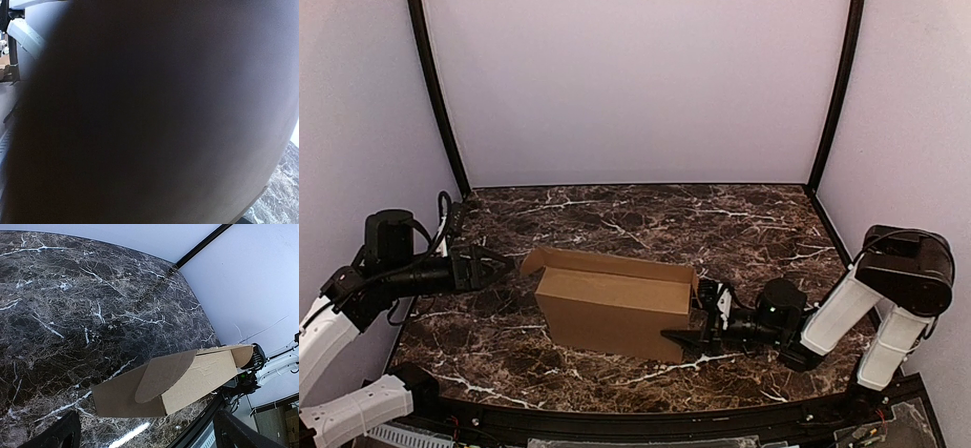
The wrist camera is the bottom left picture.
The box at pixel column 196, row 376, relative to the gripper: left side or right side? Right
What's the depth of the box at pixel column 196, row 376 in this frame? 20.4 centimetres
